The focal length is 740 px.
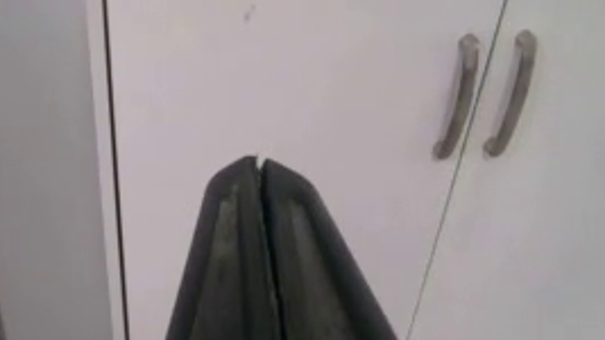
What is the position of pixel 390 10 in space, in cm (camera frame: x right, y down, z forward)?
(4.5, -8.5, 41.3)

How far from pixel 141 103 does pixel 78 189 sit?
32.5 centimetres

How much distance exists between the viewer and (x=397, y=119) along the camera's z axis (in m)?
0.454

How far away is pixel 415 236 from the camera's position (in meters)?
0.511

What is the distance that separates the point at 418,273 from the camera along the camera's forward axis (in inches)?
20.94

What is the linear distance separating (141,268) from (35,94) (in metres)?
0.241

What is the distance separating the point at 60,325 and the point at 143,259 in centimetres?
38.2

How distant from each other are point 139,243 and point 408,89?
19.6 centimetres

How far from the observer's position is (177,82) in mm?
412

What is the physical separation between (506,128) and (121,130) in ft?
0.767

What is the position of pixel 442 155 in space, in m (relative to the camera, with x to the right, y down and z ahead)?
(0.084, -0.008, 0.472)

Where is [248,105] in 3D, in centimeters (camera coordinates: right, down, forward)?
(-3.3, -3.7, 42.8)

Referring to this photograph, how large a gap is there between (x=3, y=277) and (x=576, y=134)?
0.574m

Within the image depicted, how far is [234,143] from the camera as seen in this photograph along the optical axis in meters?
0.444

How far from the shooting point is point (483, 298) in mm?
571

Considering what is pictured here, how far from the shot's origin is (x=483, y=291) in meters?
0.568

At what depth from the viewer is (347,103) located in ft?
1.444

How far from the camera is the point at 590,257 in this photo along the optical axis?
568mm
